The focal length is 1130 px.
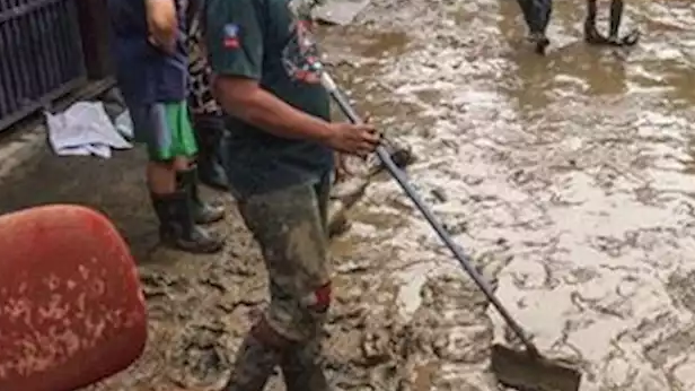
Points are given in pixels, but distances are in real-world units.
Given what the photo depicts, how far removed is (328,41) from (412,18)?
1.39 meters

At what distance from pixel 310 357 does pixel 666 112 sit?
15.1 ft

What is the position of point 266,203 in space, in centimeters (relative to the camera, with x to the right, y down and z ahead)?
(-25, 3, 357)

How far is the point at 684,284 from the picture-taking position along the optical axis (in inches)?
191

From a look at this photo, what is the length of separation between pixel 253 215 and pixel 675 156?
3.82 m

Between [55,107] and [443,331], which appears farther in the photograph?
[55,107]

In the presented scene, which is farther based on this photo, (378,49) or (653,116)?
(378,49)

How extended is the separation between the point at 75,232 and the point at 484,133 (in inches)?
197

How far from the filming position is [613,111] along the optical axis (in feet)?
25.6

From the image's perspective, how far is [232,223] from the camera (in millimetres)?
5980

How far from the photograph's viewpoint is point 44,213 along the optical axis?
2.78 m

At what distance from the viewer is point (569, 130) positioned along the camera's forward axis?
743 cm

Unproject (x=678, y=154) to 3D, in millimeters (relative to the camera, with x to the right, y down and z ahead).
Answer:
(2013, -249, 6719)

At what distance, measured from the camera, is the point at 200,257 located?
5505 mm

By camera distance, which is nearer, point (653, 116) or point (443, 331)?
point (443, 331)

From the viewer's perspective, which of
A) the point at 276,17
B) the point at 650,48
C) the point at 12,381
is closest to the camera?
the point at 12,381

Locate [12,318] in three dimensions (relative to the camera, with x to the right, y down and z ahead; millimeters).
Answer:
(-757, 278, 2694)

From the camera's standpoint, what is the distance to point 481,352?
4398mm

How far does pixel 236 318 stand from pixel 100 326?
2.05 m

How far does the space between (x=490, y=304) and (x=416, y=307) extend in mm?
319

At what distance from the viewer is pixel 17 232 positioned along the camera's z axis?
2728 millimetres

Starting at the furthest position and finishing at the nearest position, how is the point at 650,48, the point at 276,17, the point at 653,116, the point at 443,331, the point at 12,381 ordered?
the point at 650,48
the point at 653,116
the point at 443,331
the point at 276,17
the point at 12,381

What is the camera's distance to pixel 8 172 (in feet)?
22.4
